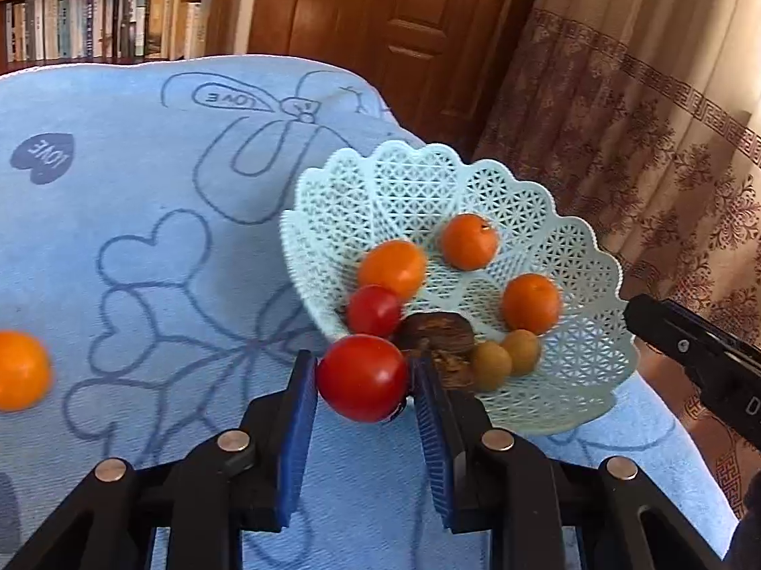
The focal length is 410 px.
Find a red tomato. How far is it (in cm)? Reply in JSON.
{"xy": [362, 378], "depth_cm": 11.4}
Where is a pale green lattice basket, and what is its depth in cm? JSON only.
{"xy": [582, 251], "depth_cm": 26.0}
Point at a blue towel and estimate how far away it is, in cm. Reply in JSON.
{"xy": [99, 197], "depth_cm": 24.1}
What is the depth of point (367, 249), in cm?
26.6
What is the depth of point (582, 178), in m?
0.962
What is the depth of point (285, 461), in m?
0.075
